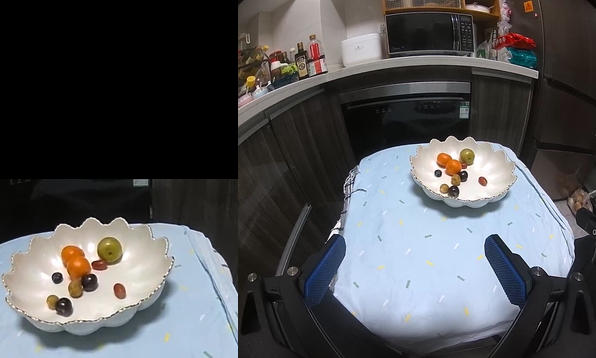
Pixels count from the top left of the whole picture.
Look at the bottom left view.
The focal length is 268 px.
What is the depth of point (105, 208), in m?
0.762
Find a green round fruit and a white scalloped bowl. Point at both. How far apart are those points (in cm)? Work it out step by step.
Green round fruit: pixel (109, 248), depth ≈ 48.7 cm
White scalloped bowl: pixel (30, 269), depth ≈ 45.9 cm
Gap in the image plane ≈ 15.2 cm
Depth gap = 48.7 - 45.9 = 2.8 cm
Straight-line distance = √(gap in the image plane² + depth gap²) = √(15.2² + 2.8²) = 15.5 cm
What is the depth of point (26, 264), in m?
0.453
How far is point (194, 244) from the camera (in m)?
0.556
